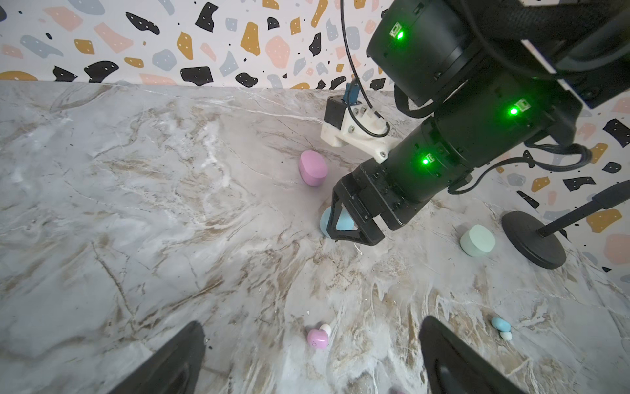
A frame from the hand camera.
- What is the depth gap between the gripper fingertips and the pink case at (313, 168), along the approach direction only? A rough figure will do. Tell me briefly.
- That'd be 0.28 meters.
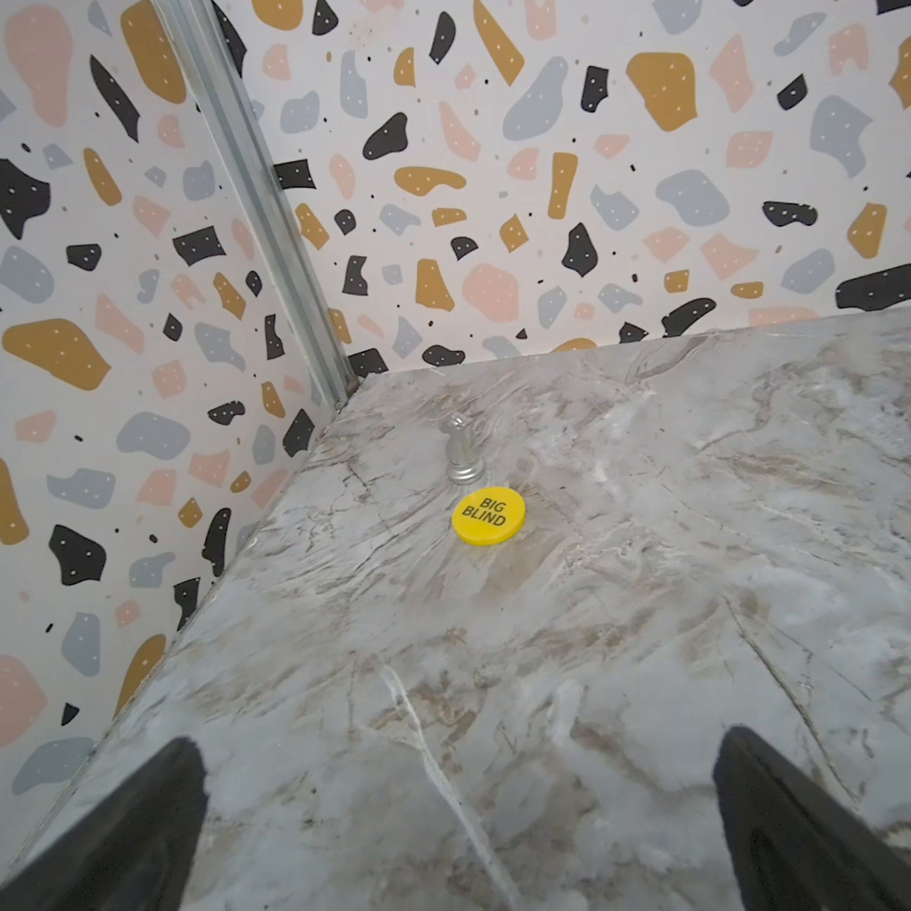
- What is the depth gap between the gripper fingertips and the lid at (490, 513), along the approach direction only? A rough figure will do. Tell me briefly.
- That'd be 0.24 meters.
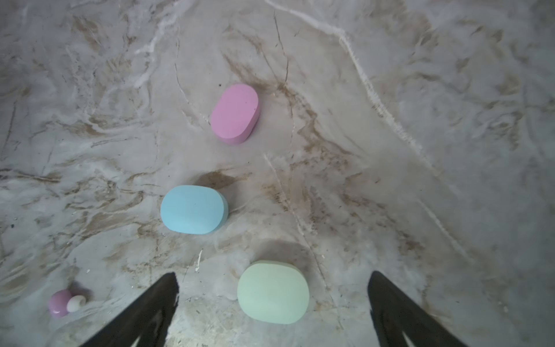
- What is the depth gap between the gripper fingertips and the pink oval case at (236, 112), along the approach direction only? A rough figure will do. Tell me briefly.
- That'd be 0.14 meters.
